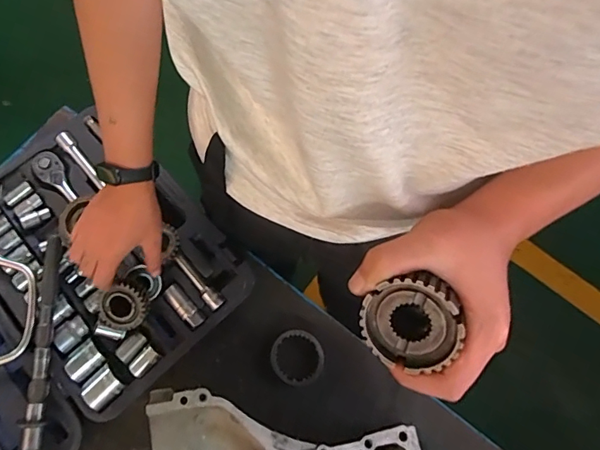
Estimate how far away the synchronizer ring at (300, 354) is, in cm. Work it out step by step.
Edge pixels: (297, 328), (297, 386)
Physical size ≈ 7.9 cm
Apparent size = 386 - 328 = 58 px
Focal length ≈ 450 px
Distance from the camera = focal length · physical size / apparent size = 450 · 7.9 / 58 = 61.3 cm
